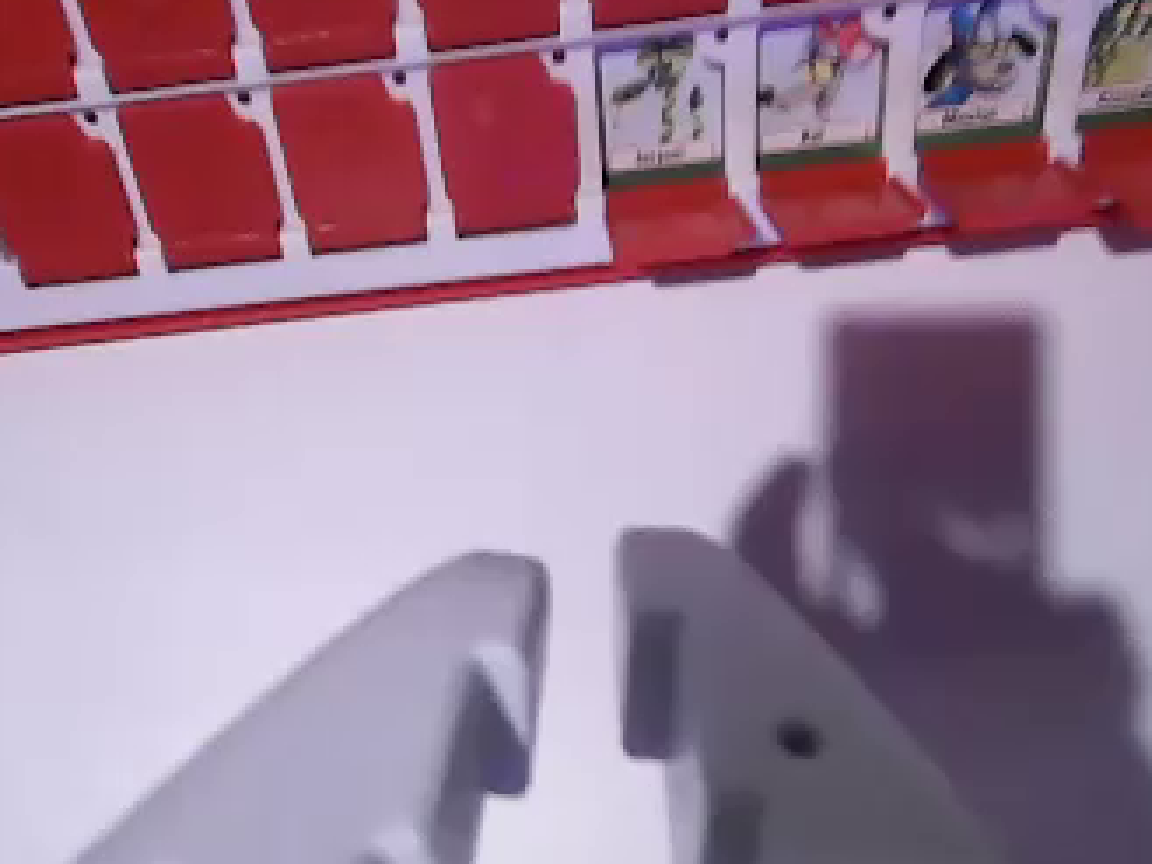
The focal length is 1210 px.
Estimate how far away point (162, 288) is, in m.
0.262
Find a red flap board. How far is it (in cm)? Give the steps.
Location: (54, 190)
Edges: (32, 121), (72, 280)
Apparent span = √((72 − 32)² + (280 − 121)²) = 164 px
True span ≈ 3.4 cm
Distance = focal length × true span ÷ apparent span = 1210 × 3.4 ÷ 164 = 25.1 cm
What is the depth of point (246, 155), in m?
0.244
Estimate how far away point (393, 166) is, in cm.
24.6
